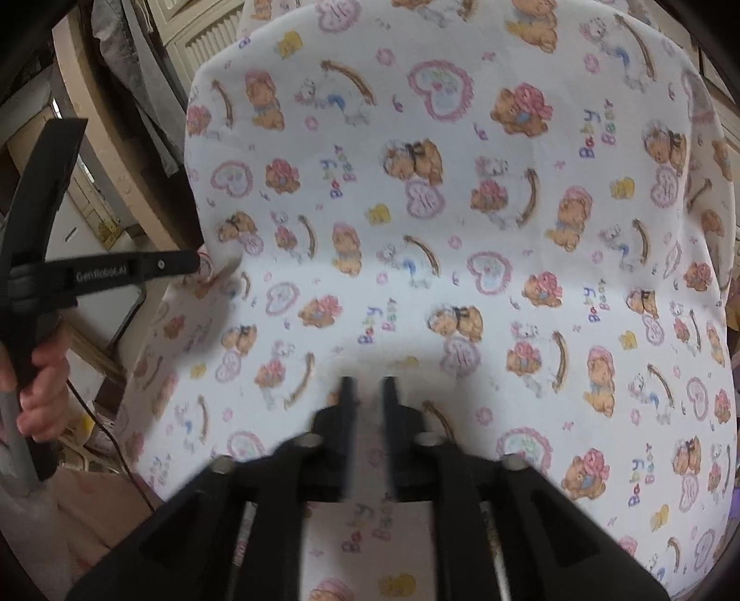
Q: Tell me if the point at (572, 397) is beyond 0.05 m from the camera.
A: Yes
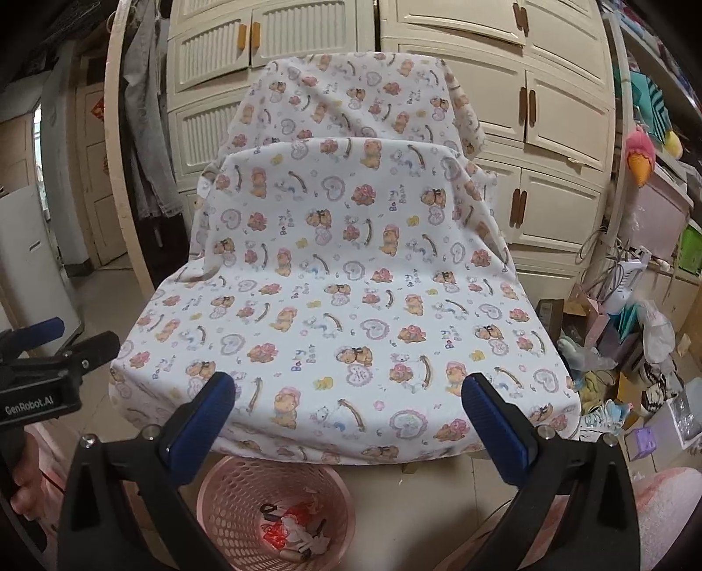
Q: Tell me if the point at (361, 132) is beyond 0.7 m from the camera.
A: No
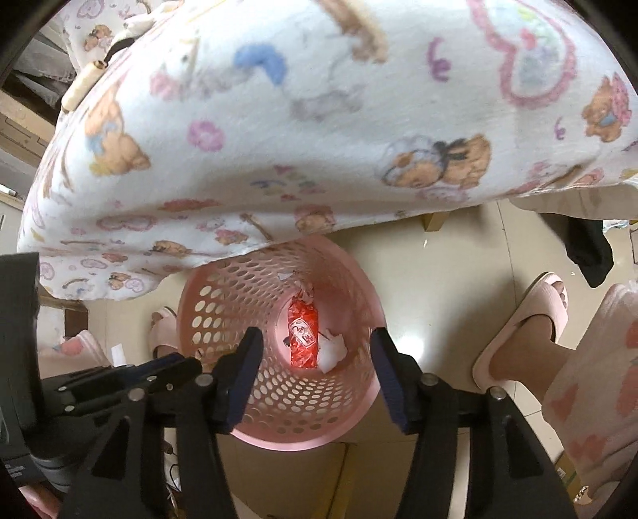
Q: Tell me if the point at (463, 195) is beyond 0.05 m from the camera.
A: Yes
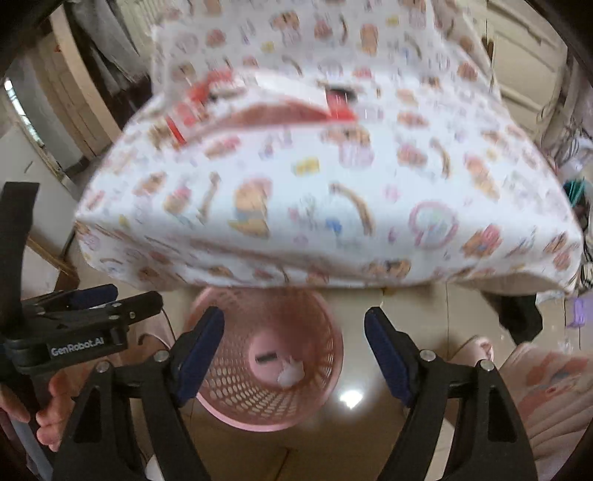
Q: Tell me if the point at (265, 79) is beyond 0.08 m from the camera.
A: Yes
